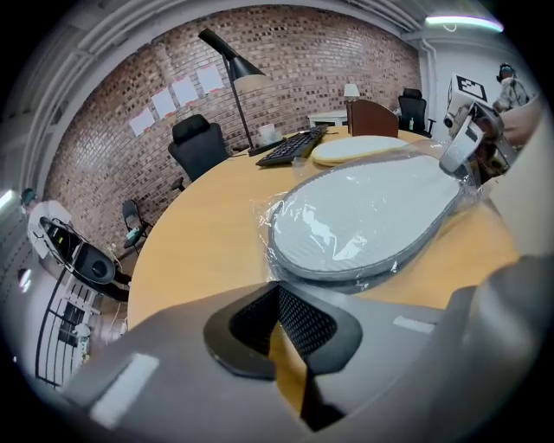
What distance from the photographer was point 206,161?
1.072m

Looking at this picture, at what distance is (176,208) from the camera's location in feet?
1.148

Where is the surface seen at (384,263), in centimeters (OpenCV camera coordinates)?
(9.8, 4.0, 9.4)

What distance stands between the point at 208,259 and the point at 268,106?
171.5cm

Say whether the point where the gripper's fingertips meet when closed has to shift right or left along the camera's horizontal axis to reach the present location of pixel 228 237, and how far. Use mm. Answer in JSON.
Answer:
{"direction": "left", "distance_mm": 77}

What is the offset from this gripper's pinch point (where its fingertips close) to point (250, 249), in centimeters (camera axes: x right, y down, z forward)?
(-3.8, -1.6, 4.5)

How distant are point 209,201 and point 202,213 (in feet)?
0.152

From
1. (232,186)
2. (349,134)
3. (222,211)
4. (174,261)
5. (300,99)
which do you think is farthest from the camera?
(300,99)

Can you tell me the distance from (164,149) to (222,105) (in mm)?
826

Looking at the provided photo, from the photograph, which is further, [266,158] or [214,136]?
[214,136]

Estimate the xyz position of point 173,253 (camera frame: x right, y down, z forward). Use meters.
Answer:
(-0.181, 0.062, 0.194)

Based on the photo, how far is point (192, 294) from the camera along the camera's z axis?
12.9 centimetres

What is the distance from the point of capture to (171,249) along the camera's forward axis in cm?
20.4

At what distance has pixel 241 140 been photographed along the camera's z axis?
1383mm

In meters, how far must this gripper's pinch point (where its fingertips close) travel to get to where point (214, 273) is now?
0.090

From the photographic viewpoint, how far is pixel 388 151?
0.198 metres

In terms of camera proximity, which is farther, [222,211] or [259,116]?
[259,116]

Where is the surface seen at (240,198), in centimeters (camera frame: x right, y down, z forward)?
(-7.1, -4.1, 25.6)

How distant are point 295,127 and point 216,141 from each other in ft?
3.264

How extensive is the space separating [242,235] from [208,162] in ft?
3.971

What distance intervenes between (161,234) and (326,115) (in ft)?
5.583

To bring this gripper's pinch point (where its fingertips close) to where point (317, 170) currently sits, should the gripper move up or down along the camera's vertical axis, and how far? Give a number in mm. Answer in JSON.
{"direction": "up", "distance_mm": 149}

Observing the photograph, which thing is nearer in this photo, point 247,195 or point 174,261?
point 174,261

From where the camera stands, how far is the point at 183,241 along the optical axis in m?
0.210

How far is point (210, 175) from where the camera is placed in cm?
47.2

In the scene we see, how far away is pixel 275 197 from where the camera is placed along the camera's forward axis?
219mm

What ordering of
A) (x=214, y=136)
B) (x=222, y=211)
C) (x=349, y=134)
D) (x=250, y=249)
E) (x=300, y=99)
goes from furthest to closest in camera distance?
(x=300, y=99), (x=214, y=136), (x=349, y=134), (x=222, y=211), (x=250, y=249)
